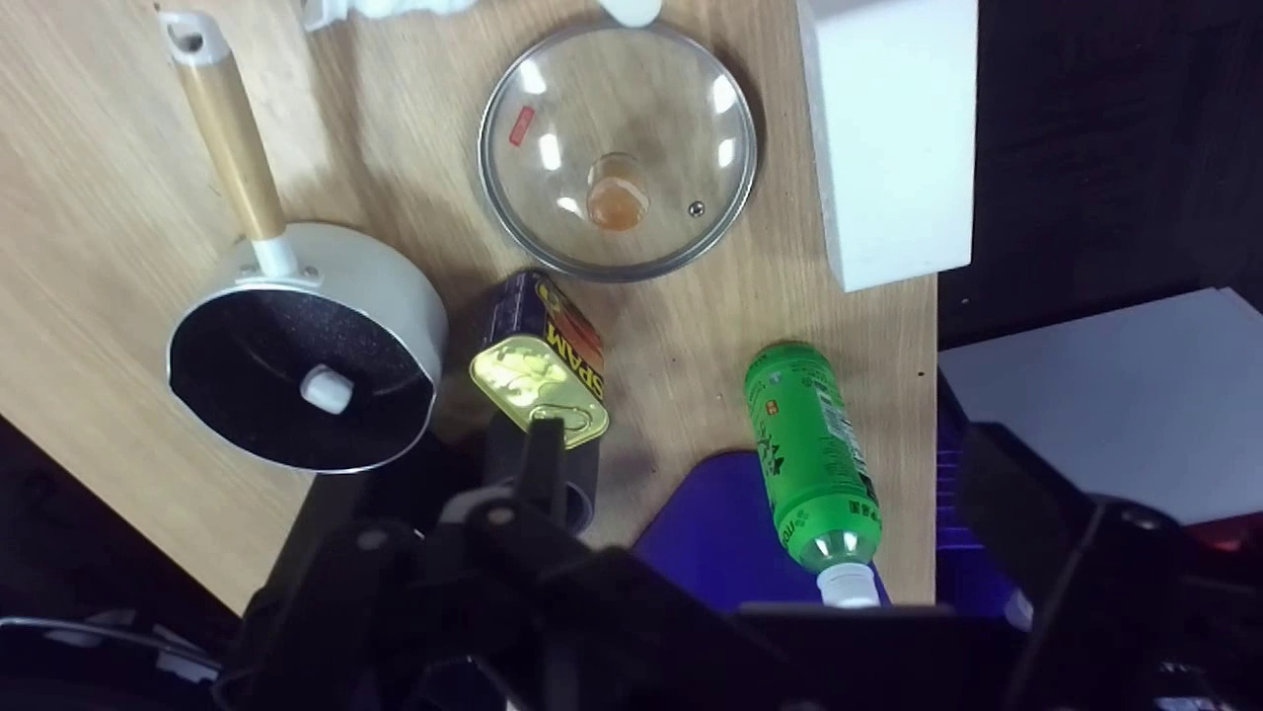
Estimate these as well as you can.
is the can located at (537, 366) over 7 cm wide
yes
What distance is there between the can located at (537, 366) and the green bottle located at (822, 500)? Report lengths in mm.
about 188 mm
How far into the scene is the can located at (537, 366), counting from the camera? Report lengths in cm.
about 44.1 cm
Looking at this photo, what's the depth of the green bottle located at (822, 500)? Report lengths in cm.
about 42.8 cm
